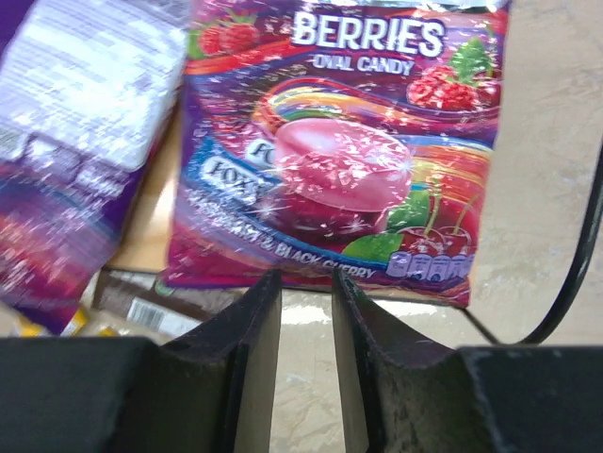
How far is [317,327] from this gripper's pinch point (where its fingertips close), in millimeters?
212

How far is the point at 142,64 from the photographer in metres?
0.146

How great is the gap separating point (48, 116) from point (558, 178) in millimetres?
384

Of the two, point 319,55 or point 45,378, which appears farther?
point 319,55

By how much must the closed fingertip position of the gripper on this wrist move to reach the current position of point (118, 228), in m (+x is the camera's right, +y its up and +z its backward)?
(-0.080, 0.019, -0.008)

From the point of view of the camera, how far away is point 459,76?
0.140 metres

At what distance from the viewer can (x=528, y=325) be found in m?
0.349

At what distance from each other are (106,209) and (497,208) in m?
0.318

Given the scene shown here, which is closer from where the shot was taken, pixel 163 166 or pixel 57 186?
pixel 57 186

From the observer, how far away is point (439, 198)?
0.468ft

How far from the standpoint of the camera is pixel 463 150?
0.467 ft

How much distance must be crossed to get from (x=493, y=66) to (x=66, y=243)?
0.181 metres

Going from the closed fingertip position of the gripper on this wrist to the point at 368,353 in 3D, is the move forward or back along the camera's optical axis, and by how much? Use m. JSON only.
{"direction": "back", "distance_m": 0.081}

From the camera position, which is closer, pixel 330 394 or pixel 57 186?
pixel 57 186

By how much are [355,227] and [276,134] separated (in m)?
0.046

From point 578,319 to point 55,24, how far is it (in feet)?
1.448

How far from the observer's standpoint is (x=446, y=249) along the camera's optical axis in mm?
144

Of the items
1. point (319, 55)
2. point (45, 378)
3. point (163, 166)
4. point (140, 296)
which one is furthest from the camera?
point (140, 296)

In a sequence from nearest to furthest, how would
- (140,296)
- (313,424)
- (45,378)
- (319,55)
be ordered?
(45,378) < (319,55) < (140,296) < (313,424)

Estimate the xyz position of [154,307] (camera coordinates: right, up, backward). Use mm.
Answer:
(-139, -67, -332)

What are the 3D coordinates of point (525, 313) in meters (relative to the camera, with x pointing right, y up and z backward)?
(0.205, -0.077, -0.348)

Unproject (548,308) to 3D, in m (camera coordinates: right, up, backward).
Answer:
(0.227, -0.072, -0.347)

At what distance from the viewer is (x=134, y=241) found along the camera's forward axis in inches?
6.82

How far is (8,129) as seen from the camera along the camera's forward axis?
5.48 inches

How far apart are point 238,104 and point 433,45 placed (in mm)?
77

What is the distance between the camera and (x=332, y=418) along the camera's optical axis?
1.169ft

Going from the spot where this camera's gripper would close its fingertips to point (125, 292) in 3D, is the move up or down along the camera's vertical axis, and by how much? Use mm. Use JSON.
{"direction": "down", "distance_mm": 36}
